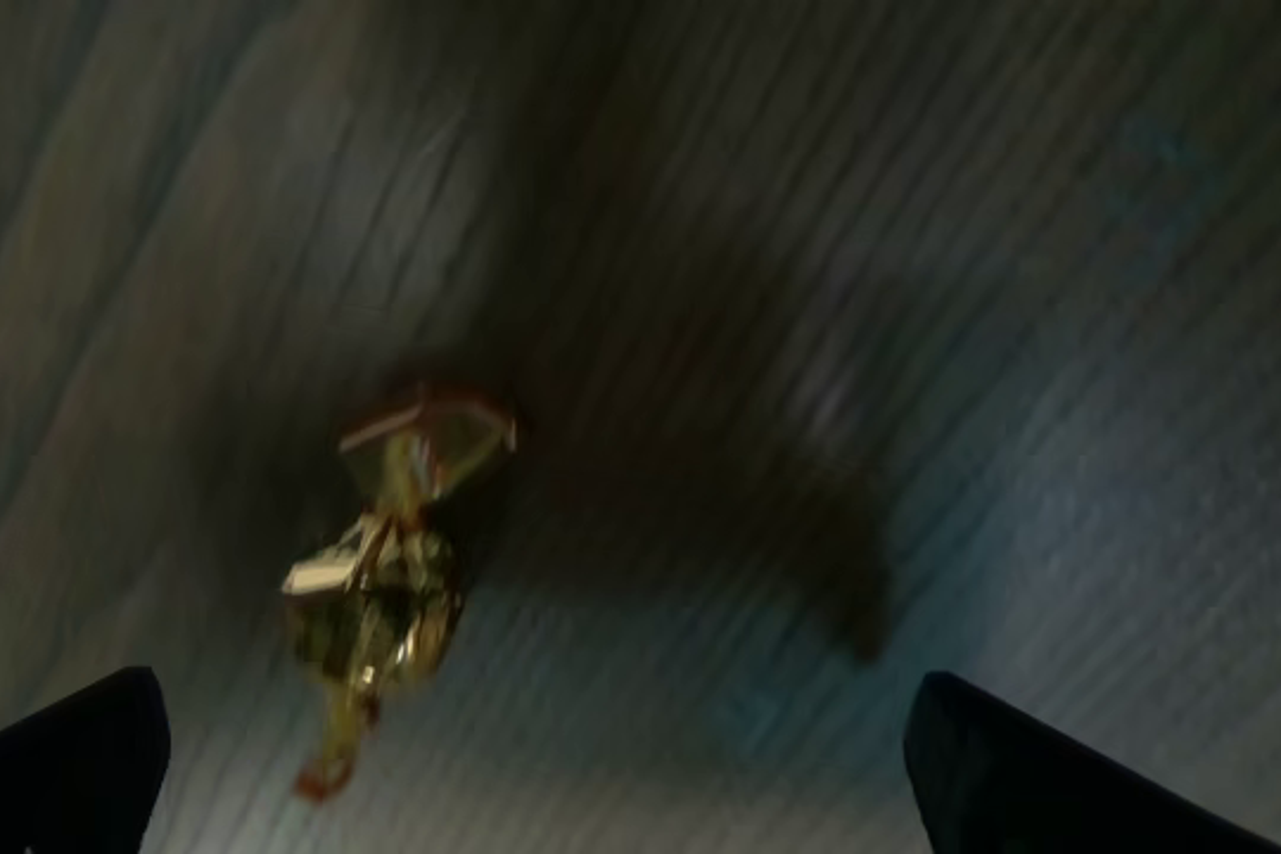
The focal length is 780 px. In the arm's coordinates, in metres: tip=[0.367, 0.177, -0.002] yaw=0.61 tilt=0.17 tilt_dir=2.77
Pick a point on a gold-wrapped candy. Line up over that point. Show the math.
Gold-wrapped candy: pixel (380, 596)
Spot straight below the gripper: (558, 613)
Gap right in the image ~ -0.022 m
Gap up in the image ~ 0.009 m
Image right, in the arm's axes = (cos(yaw), sin(yaw)) = (cos(0.61), sin(0.61)) = (0.820, 0.573)
Image up, in the arm's axes = (-sin(yaw), cos(yaw)) = (-0.573, 0.820)
Move = gap right * image right + gap up * image up = -0.022 * (0.820, 0.573) + 0.009 * (-0.573, 0.820) = (-0.023, -0.005) m
New position = tip + move = (0.367, 0.177) + (-0.023, -0.005) = (0.344, 0.172) m
Distance to move = sqrt((-0.023)**2 + (-0.005)**2) = 0.024 m
Lined up before the move (within 0.02 m)? 0.024 >= 0.02, so no
